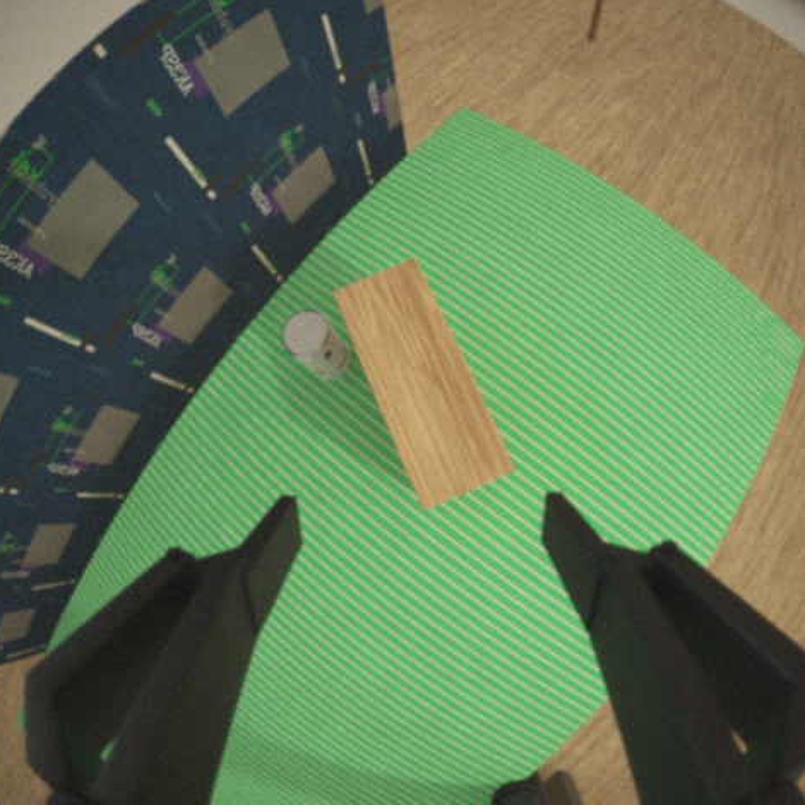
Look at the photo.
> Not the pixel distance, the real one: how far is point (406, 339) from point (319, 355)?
Roughly 15 cm
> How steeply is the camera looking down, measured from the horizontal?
Roughly 78°
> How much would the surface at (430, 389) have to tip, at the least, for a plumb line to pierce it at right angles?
Roughly 0°
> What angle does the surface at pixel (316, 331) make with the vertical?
Roughly 89°
